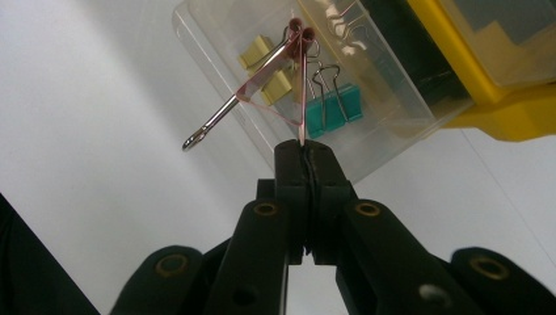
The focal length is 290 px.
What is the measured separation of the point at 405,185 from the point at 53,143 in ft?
0.986

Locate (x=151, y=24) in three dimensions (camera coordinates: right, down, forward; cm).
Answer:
(-10.3, -10.9, 23.2)

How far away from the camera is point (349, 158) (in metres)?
0.241

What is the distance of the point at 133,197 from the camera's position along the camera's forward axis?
0.796ft

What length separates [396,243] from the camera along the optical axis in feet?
0.199

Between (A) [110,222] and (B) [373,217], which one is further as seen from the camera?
(A) [110,222]

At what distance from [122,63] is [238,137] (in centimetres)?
11.3

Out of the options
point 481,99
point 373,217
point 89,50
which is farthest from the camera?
point 89,50

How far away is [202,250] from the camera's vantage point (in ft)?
0.809

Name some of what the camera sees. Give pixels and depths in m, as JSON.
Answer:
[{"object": "pink binder clip", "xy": [289, 79], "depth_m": 0.194}, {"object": "green clip", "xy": [335, 106], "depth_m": 0.198}]

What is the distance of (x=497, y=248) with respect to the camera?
0.246 metres

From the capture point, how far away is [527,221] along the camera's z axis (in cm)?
24.4

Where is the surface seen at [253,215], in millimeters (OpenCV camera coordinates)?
(-6, 15, 71)

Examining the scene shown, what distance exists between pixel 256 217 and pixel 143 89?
209 mm

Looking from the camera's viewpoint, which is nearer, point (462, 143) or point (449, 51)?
point (449, 51)

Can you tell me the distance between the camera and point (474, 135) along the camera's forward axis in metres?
0.239

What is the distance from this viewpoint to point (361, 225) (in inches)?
2.65

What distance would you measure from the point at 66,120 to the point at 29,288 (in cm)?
20.2
